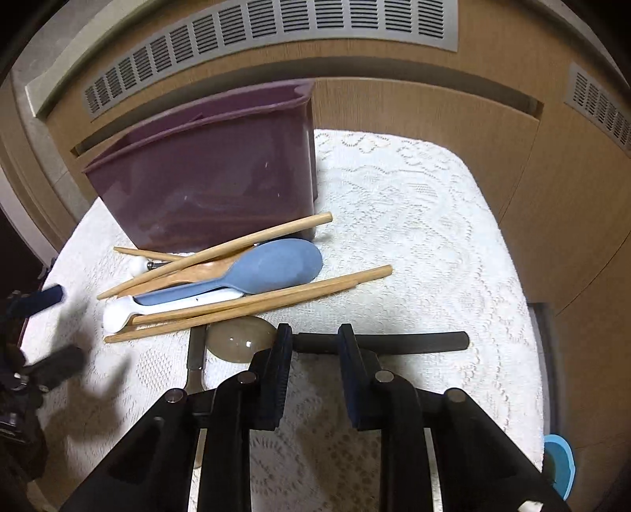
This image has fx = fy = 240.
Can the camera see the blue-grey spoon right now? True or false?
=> True.
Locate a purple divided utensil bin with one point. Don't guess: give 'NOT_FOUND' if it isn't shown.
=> (209,177)
